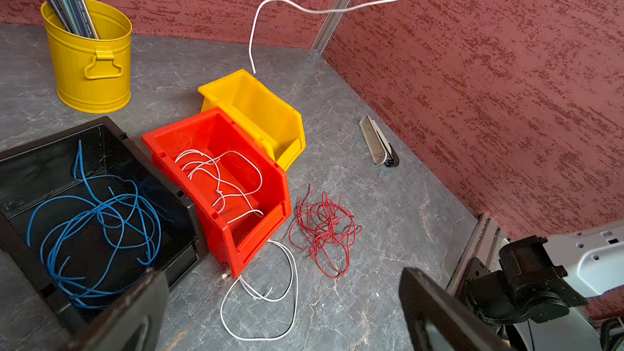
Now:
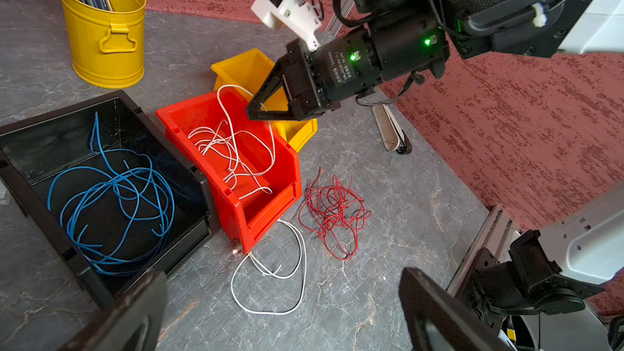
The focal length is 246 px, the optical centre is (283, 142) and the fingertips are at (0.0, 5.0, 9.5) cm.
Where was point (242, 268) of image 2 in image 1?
[232, 292]
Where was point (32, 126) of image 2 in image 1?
[12, 157]
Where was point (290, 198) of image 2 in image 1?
[280, 217]
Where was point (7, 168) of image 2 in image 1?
out of view
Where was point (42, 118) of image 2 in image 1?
[23, 148]
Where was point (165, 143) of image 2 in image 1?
[150, 169]
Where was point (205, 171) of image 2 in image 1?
[191, 195]
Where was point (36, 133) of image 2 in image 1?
[17, 163]
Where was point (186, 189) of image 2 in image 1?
[173, 214]
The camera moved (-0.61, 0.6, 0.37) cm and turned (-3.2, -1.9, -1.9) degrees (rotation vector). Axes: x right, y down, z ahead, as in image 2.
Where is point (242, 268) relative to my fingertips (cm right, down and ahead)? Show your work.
Same point in image 1: (232, 292)
Lens distortion: small
Without the rotation = (232, 292) rotated by (3.2, 1.9, 1.9) degrees = (237, 271)
Disparity in x = 237 - 242 = -5 px, too small to triangulate
Depth ~ 29.8 cm
Right of the camera ~ -4.9 cm
Down from the camera ~ 14.3 cm
From the fingertips = (right, down, depth) - fingertips = (-4.9, 14.3, 29.8) - (0.0, 5.0, 9.5) = (-4.9, 9.3, 20.3) cm
Between the fingers? no
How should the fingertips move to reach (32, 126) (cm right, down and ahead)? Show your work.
Same point in image 1: (12, 157)
Lens distortion: small
Without the rotation = (12, 157) rotated by (3.2, 1.9, 1.9) degrees = (30, 134)
Disparity in y = 134 - 126 = 8 px, too small to triangulate
Depth ~ 21.7 cm
Right of the camera = (x - centre x) * depth / focal length = (32 - 283) * 21.7 / 246 = -22.1 cm
Down from the camera = (y - centre y) * depth / focal length = (126 - 142) * 21.7 / 246 = -1.4 cm
From the fingertips = (right, down, depth) - fingertips = (-22.1, -1.4, 21.7) - (0.0, 5.0, 9.5) = (-22.1, -6.4, 12.2) cm
Between the fingers? no
